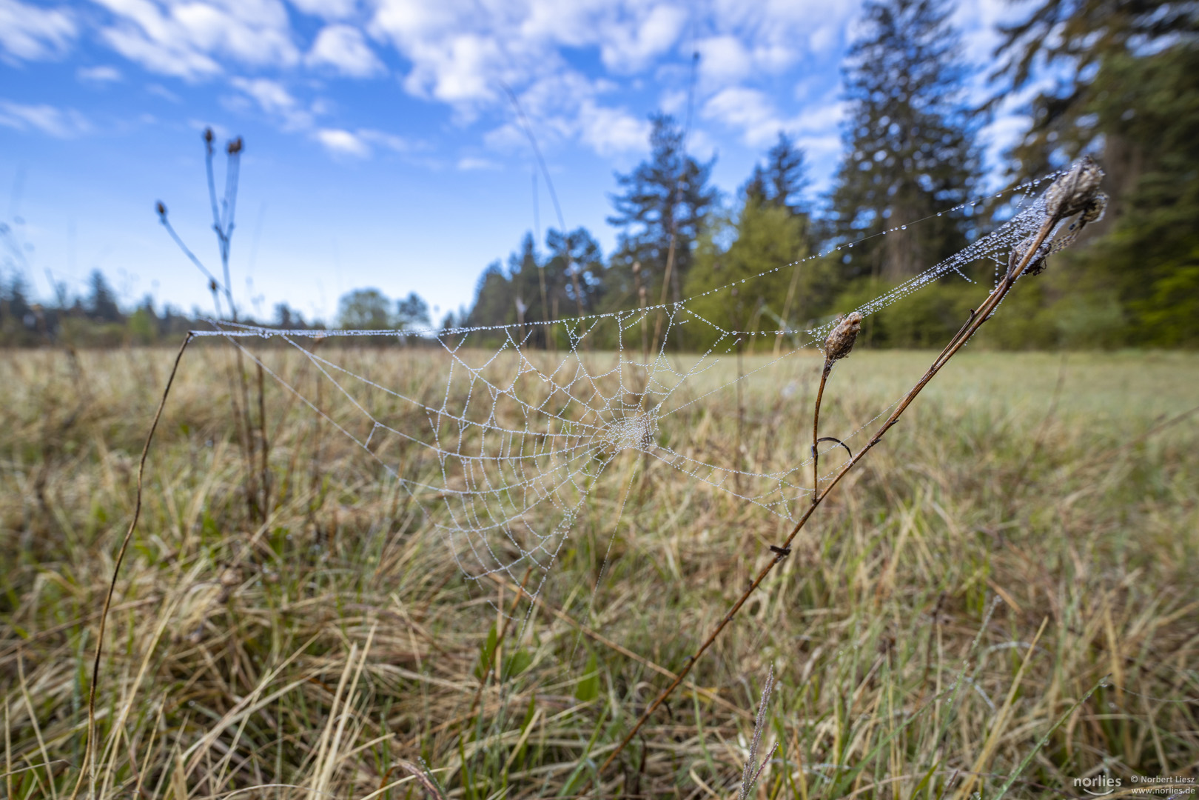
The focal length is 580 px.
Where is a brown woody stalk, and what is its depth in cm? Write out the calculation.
Pixel: (1058, 207)
Endpoints: (597, 772), (1096, 168)
Apparent span = √((1096 − 597)² + (772 − 168)²) = 783 px
Real span ≈ 34.0 cm
Depth = focal length × real span / apparent span = 580 × 34.0 / 783 = 25.2 cm
